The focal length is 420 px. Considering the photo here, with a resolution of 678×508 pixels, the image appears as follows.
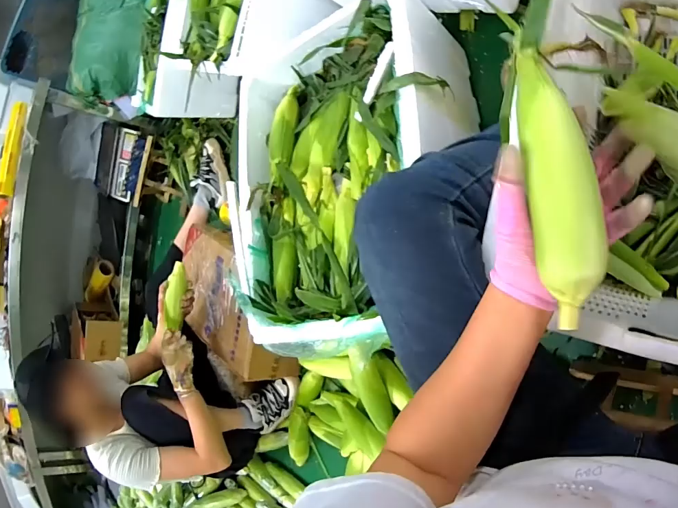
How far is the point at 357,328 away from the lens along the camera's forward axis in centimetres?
64.5

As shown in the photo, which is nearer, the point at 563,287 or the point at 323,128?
the point at 563,287

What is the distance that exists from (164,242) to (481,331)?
1937mm

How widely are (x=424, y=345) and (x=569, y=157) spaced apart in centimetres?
25.3

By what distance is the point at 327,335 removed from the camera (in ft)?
2.262

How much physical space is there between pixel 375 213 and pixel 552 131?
215mm

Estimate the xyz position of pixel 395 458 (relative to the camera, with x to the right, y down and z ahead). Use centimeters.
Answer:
(4.3, 19.4, 36.3)

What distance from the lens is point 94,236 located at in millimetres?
2428

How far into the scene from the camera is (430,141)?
1.928ft

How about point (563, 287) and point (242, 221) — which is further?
point (242, 221)

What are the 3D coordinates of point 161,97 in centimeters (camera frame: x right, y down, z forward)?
(-59.5, -47.1, 121.0)

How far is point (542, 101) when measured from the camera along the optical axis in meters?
0.287

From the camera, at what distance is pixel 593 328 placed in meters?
0.377

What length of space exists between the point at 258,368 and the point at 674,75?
107.4cm

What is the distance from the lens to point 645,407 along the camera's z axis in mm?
595

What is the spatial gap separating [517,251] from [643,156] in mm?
133

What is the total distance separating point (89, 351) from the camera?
5.878ft

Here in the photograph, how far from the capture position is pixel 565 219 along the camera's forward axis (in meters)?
0.266

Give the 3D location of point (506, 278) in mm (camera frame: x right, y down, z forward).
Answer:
(138, 22, 332)

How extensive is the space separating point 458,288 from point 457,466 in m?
0.184
